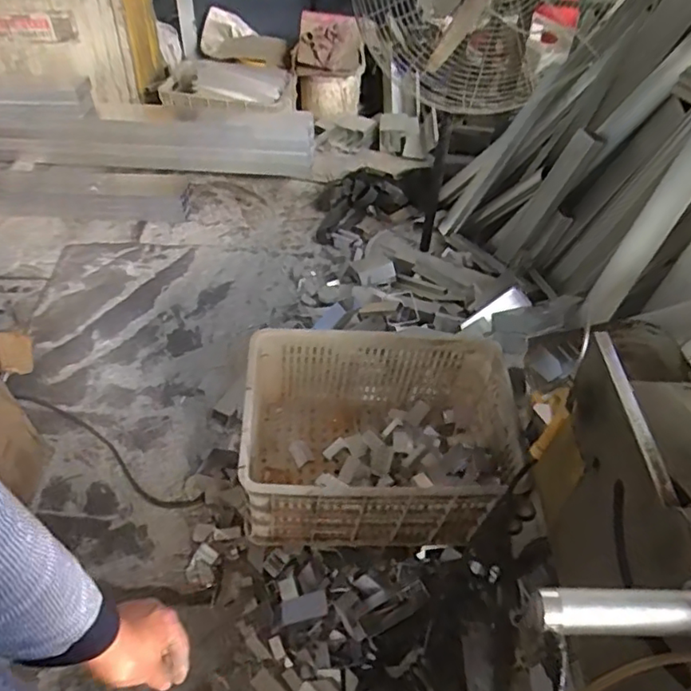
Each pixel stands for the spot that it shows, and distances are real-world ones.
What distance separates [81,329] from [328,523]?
1.081 m

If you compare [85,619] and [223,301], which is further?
[223,301]

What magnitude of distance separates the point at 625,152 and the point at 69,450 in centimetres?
169.1

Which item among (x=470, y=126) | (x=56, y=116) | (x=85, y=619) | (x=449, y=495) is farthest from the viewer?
(x=470, y=126)

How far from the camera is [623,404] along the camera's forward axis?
682 mm

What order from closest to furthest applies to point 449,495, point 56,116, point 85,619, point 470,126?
1. point 85,619
2. point 449,495
3. point 56,116
4. point 470,126

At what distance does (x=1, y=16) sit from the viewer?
1.998 meters

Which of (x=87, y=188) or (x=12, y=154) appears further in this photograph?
(x=12, y=154)

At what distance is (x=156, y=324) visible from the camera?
6.064ft

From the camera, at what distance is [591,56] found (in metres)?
1.741

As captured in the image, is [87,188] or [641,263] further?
[87,188]

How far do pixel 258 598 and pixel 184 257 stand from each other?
1.175 m

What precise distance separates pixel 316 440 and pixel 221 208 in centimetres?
123.8

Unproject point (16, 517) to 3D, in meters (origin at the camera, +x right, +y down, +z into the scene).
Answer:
(-0.212, 0.111, 0.386)

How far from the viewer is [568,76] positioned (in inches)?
69.60

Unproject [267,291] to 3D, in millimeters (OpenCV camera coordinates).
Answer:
(-255, -177, 1968)

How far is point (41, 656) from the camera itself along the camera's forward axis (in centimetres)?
48.5

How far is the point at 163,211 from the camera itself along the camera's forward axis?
2059mm

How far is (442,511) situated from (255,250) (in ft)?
4.251

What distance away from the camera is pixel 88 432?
158.2cm

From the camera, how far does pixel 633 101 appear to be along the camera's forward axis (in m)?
1.599

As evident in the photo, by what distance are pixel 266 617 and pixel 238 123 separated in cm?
163.1

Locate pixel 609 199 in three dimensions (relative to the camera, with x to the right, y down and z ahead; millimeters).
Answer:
(738, -410, 1683)
